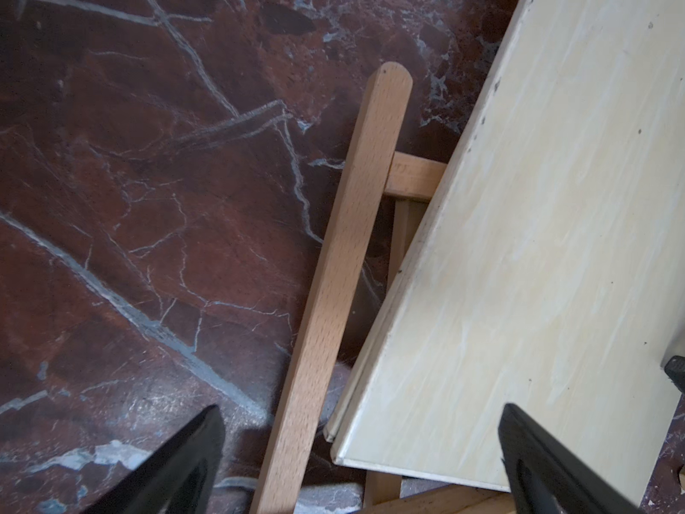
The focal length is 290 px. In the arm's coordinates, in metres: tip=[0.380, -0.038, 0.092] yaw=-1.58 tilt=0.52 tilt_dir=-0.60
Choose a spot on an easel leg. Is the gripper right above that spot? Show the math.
Easel leg: at (343, 276)
Going straight down, the gripper lands at: (332, 363)
Gap right in the image ≈ 0.005 m
Gap up in the image ≈ 0.040 m
Image right, in the arm's axes = (cos(yaw), sin(yaw)) = (cos(-1.58), sin(-1.58)) = (-0.009, -1.000)
Image up, in the arm's axes = (-sin(yaw), cos(yaw)) = (1.000, -0.009)
Move = gap right · image right + gap up · image up = 0.005 · (-0.009, -1.000) + 0.040 · (1.000, -0.009) = (0.040, -0.005) m
New position = tip + move = (0.380, -0.038) + (0.040, -0.005) = (0.420, -0.043) m
Length of the move = √(0.040² + (-0.005)²) = 0.040 m
Lined up (within 0.02 m)? 0.040 ≥ 0.02, so no
